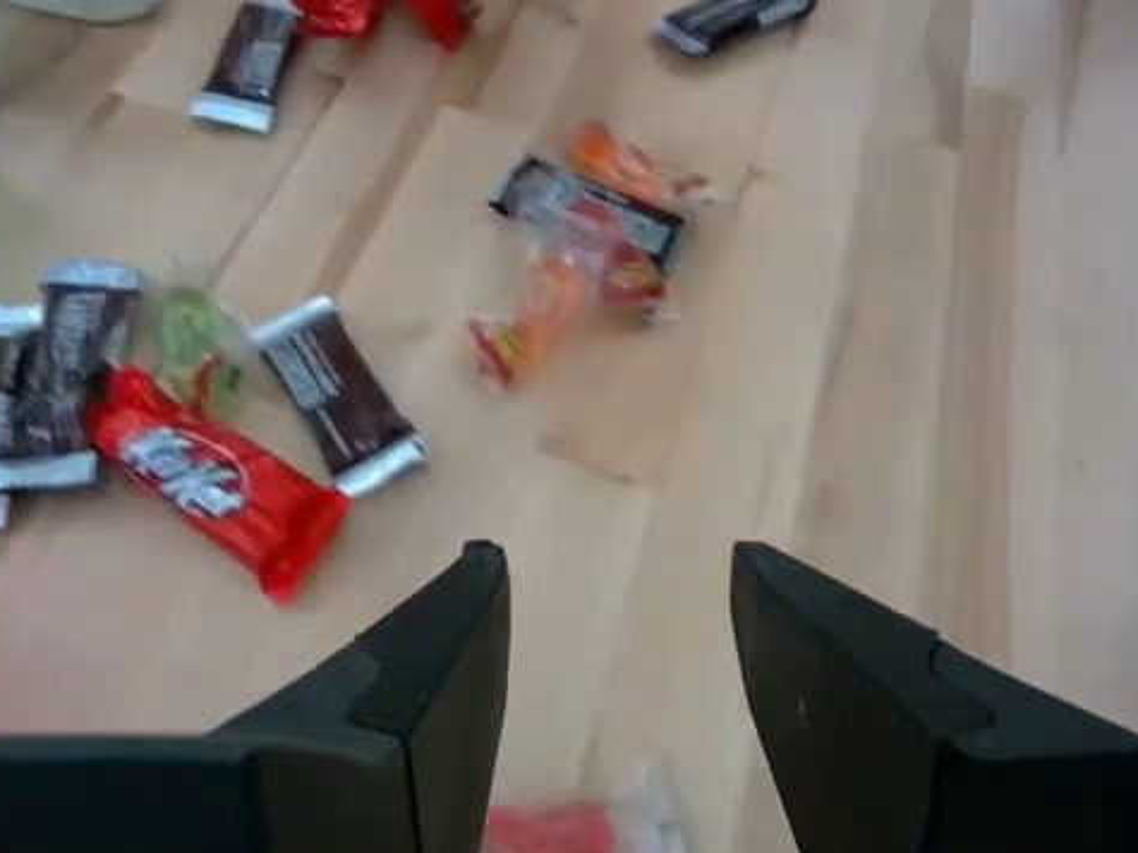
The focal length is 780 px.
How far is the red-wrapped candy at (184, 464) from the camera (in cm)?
24.7
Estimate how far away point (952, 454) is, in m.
0.276
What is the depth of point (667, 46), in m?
0.360
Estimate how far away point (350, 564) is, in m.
0.241
